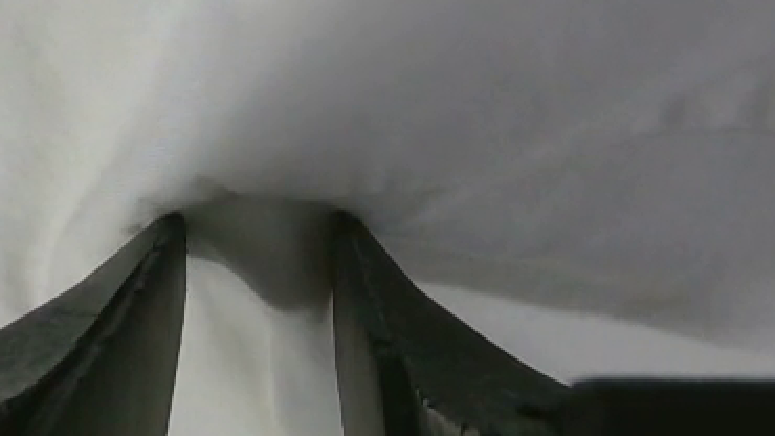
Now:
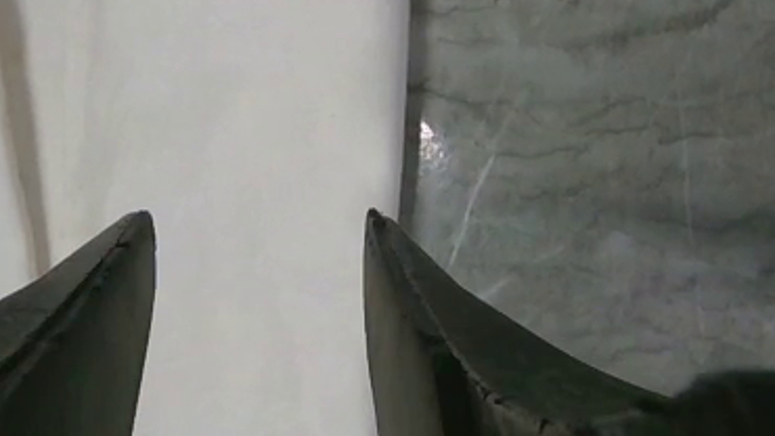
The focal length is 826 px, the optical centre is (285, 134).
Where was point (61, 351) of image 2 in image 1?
on the gripper
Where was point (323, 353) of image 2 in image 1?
out of view
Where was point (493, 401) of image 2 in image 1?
on the gripper
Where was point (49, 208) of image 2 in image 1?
out of view
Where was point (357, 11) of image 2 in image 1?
out of view
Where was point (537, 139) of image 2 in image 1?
out of view
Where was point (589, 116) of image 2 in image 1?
out of view
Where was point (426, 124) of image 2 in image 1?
out of view
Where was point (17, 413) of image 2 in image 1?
on the gripper
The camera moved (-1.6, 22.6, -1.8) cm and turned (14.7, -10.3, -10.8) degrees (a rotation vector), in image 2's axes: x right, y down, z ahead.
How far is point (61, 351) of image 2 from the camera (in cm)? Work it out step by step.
In image 1: it moves with the camera, so can't triangulate
Depth ~ 9.0 cm
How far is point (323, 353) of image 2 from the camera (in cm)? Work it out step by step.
In image 1: out of view, so can't triangulate
Depth ~ 23.2 cm
